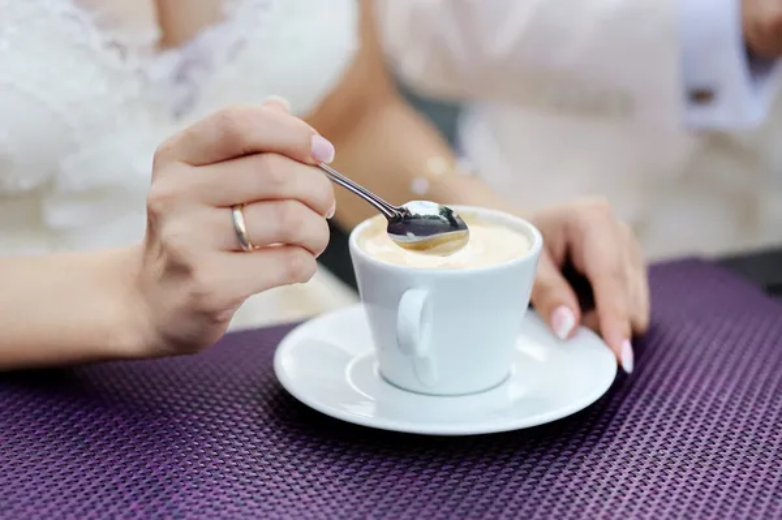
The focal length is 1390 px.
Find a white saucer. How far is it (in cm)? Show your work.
Location: (381, 404)
Edge pixels: (276, 373), (608, 386)
Size in pixels = √((608 − 276)² + (386 − 373)²) = 332 px
Actual size ≈ 14.3 cm
Depth = focal length × actual size ÷ size in pixels = 1390 × 14.3 ÷ 332 = 59.9 cm
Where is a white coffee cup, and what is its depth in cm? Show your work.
Location: (447, 314)
Edge pixels: (374, 340), (533, 280)
Size in pixels = √((533 − 374)² + (340 − 280)²) = 170 px
Actual size ≈ 7.1 cm
Depth = focal length × actual size ÷ size in pixels = 1390 × 7.1 ÷ 170 = 58.1 cm
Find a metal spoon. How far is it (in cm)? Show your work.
Location: (413, 220)
Edge pixels: (318, 166), (463, 245)
Size in pixels = √((463 − 318)² + (245 − 166)²) = 165 px
Actual size ≈ 7.2 cm
Depth = focal length × actual size ÷ size in pixels = 1390 × 7.2 ÷ 165 = 60.7 cm
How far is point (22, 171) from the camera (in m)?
0.733
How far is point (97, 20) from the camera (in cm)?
72.6
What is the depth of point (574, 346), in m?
0.639
